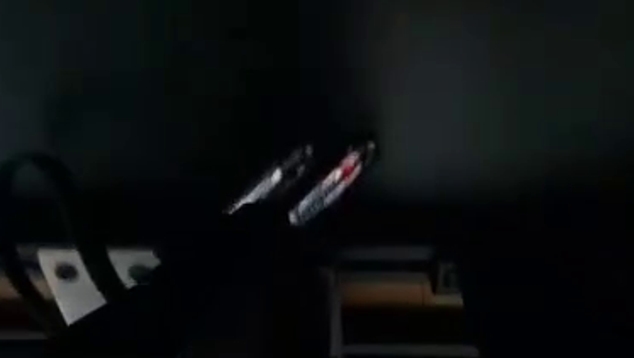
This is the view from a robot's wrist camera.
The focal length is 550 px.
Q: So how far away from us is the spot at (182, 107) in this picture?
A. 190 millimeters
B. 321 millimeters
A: A
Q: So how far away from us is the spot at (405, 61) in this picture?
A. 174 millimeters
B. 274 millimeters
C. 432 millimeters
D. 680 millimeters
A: A
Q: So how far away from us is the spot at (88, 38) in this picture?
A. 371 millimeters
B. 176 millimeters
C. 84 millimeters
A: B
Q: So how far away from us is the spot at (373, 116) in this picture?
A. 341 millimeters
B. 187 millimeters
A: B
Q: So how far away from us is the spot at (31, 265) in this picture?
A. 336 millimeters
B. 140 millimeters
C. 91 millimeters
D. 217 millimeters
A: D
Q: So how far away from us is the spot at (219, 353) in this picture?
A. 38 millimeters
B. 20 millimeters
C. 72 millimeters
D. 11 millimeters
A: C
